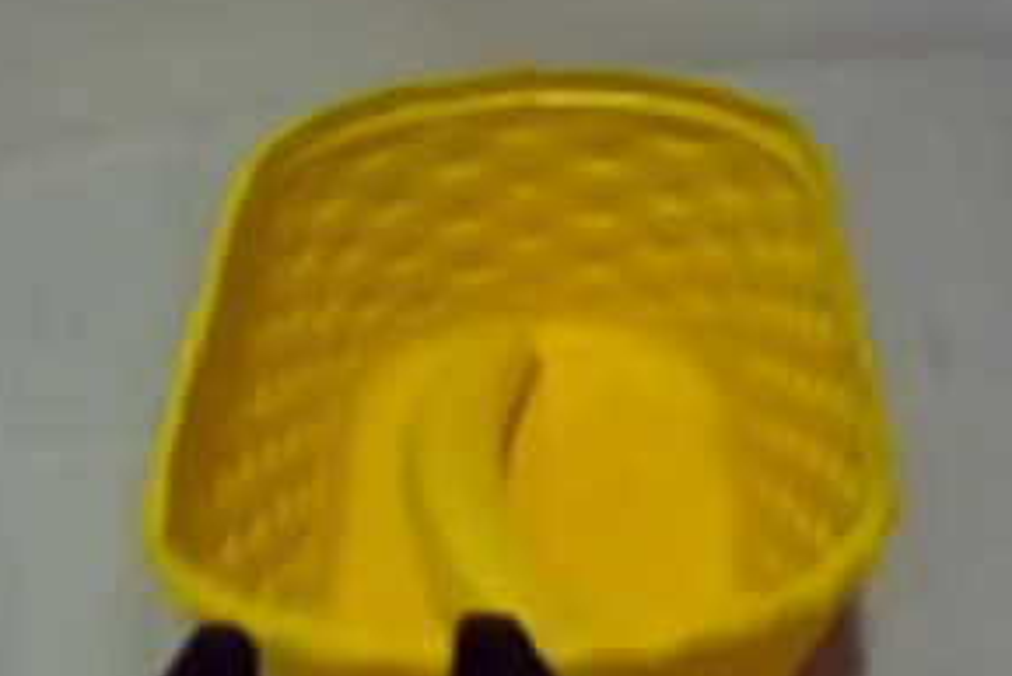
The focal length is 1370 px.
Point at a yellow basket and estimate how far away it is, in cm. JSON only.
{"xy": [569, 204], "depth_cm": 45.9}
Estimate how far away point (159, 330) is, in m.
0.527
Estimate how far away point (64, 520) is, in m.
0.468
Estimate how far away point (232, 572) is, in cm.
36.6
